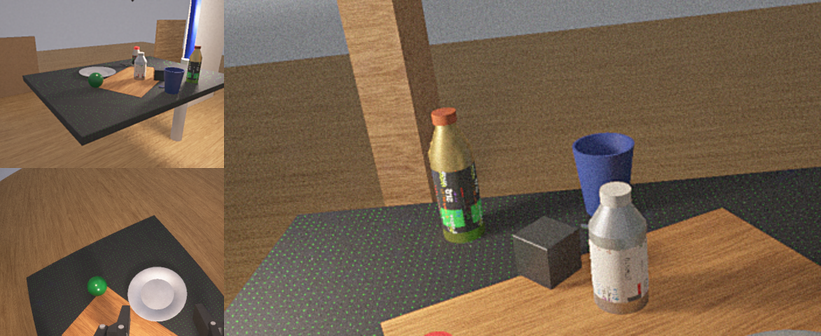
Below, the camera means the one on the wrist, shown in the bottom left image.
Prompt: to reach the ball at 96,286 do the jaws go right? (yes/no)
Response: no

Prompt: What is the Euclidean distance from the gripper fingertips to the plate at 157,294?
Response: Estimated at 40.3 centimetres.

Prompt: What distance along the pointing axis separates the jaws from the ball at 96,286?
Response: Around 34.0 centimetres forward.

